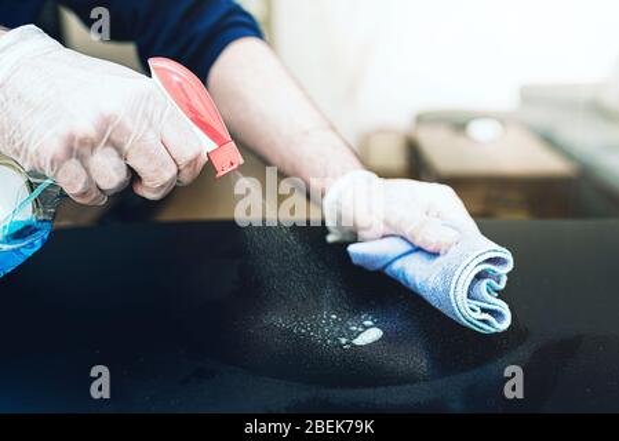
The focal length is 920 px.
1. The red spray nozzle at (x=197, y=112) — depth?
The depth is 780 mm.
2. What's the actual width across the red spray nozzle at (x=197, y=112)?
25 mm
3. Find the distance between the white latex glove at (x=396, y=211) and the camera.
About 902 mm from the camera.
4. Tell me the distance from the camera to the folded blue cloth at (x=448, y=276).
788 mm or so.
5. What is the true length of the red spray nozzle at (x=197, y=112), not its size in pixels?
That's around 112 mm.
